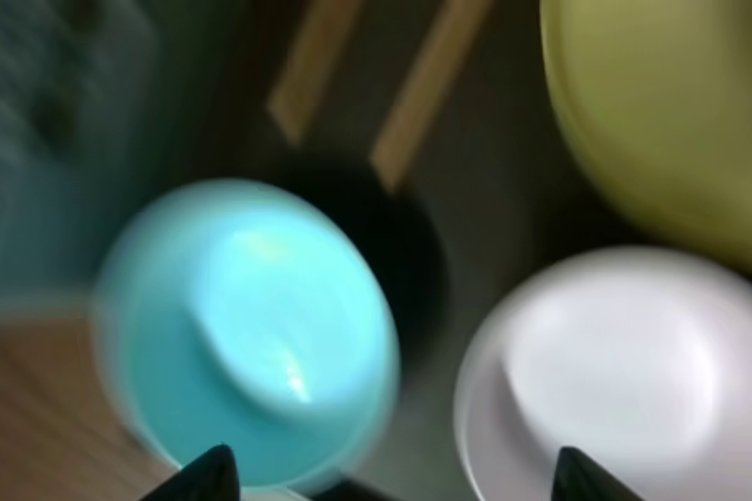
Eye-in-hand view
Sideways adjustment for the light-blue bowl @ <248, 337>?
About 6.9 cm left, I think.
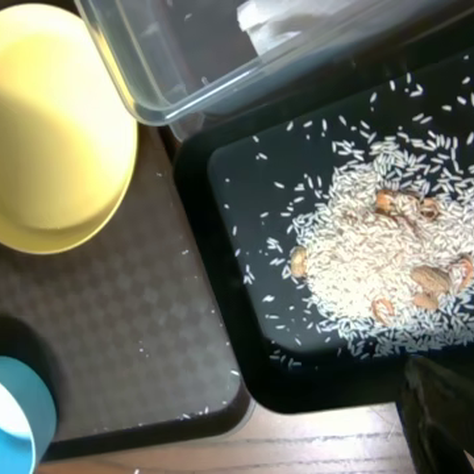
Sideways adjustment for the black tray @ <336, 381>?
About 10.4 cm right, I think.
